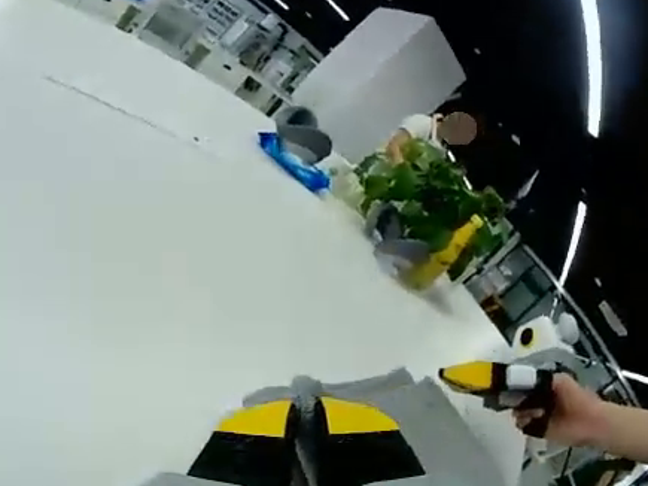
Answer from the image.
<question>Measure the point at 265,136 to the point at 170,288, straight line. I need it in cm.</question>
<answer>approx. 50 centimeters</answer>
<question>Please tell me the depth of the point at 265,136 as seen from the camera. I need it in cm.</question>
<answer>approx. 61 centimeters</answer>
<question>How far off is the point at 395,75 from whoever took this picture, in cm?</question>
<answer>approx. 305 centimeters</answer>
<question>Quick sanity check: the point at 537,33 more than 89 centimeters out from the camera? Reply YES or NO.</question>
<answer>YES</answer>
